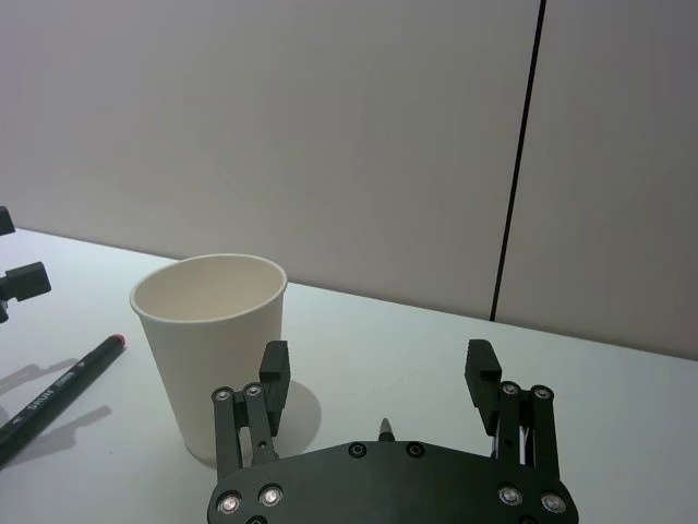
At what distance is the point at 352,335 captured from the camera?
41.2cm

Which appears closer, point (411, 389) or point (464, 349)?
point (411, 389)

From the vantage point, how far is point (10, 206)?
0.654m

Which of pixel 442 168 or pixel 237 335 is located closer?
pixel 237 335

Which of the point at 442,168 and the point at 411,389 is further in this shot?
the point at 442,168

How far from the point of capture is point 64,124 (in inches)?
21.46

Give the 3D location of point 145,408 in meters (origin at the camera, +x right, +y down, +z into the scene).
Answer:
(-0.152, 0.109, 0.315)

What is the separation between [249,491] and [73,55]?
577 mm

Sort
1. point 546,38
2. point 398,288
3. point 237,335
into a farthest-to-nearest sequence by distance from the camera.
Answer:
point 398,288
point 546,38
point 237,335

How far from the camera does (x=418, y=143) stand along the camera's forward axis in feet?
1.302

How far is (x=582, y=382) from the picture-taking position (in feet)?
1.155

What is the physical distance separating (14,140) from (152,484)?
569 mm

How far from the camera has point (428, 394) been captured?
13.25 inches

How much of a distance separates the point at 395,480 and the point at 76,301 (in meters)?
0.466

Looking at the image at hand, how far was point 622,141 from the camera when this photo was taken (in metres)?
0.339

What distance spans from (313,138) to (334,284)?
6.47 inches

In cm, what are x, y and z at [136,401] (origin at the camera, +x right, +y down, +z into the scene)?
(-16.2, 10.5, 32.2)

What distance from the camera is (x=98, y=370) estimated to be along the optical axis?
34.6 cm

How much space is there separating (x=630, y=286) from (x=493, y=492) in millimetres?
353

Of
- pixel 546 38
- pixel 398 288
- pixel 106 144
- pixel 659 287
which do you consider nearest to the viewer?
pixel 546 38

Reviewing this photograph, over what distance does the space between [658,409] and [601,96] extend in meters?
0.246

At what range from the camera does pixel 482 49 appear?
0.348 metres

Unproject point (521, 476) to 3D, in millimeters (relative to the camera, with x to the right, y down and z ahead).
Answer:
(42, 53, 106)
